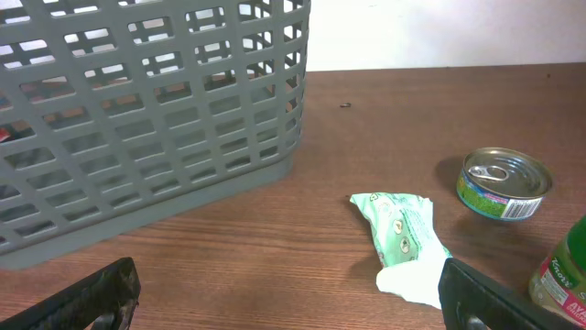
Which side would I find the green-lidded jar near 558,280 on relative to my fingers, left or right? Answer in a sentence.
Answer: Relative to the end effector, the green-lidded jar near 558,280 falls on the right.
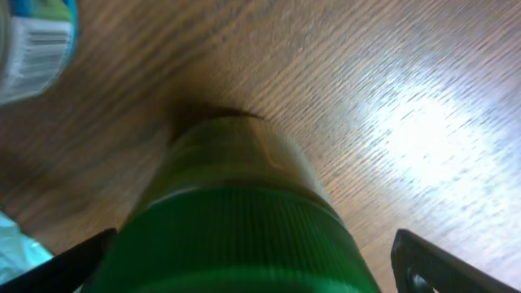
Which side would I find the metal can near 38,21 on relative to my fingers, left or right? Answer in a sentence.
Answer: Relative to the end effector, the metal can near 38,21 falls on the left.
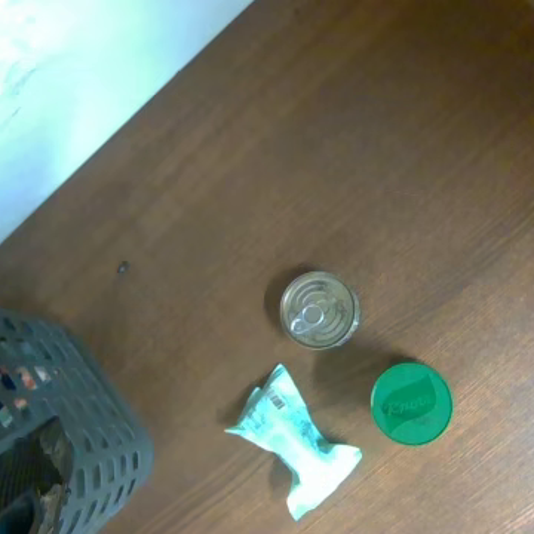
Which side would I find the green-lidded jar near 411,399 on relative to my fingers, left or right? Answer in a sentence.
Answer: Relative to the end effector, the green-lidded jar near 411,399 falls on the right.
